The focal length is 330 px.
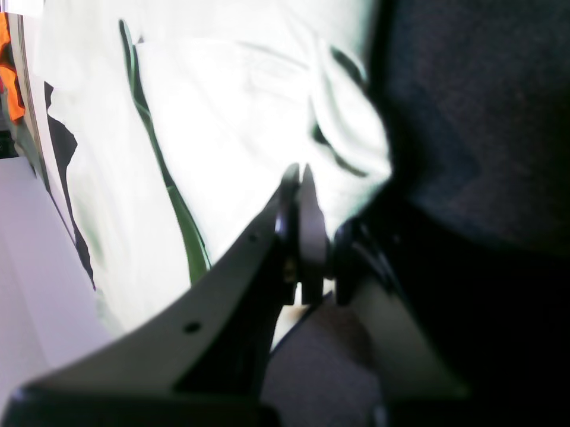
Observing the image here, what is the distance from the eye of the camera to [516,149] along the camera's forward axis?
2.57 inches

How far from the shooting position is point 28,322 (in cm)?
67.4

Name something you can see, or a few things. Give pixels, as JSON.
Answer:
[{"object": "T-shirt", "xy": [226, 119]}]

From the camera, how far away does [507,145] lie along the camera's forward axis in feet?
0.218

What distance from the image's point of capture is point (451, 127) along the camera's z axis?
0.075m

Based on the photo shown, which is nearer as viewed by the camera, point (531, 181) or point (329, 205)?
point (531, 181)

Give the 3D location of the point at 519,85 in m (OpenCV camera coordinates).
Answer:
(0.048, -0.027, 0.062)

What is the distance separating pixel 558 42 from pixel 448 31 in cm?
2.2

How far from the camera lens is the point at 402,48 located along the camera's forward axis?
8.0 centimetres

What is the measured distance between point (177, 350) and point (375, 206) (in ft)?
0.202

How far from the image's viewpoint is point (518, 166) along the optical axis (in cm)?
6.6

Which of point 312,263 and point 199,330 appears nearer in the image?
point 199,330

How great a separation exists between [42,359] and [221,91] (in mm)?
728

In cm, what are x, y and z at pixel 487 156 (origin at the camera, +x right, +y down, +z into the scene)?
(4.7, -1.3, 7.1)

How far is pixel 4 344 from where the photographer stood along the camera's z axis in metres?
0.651

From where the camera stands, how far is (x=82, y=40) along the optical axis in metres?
0.274

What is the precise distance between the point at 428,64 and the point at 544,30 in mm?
24
